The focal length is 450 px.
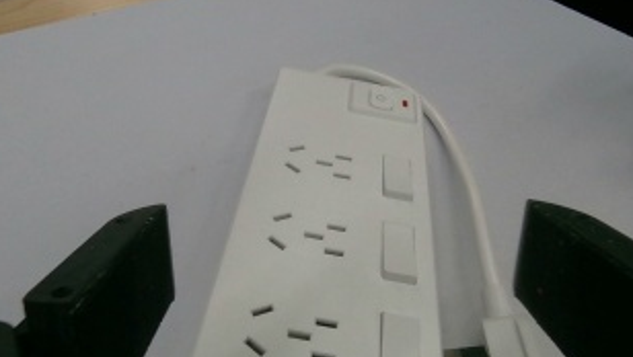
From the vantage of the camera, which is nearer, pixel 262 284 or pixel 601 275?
pixel 601 275

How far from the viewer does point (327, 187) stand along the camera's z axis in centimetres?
20.3

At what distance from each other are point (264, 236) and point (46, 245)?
9.8cm

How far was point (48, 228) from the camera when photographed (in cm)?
19.4

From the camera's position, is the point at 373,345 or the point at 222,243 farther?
the point at 222,243

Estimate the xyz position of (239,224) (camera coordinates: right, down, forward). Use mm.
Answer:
(-32, 19, 181)

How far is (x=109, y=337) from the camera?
71 mm

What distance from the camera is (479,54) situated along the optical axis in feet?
1.193

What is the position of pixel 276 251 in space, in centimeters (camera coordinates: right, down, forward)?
(-1.6, 2.9, 17.5)

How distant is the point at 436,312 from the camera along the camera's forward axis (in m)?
0.167

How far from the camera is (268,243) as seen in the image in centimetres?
17.7

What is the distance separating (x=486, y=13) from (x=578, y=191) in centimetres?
22.1

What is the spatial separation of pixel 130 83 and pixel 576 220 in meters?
0.258

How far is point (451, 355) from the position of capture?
16.7 cm

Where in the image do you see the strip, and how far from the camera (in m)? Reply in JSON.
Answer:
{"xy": [325, 263], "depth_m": 0.174}

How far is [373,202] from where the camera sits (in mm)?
201

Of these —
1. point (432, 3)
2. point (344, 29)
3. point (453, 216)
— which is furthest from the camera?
point (432, 3)
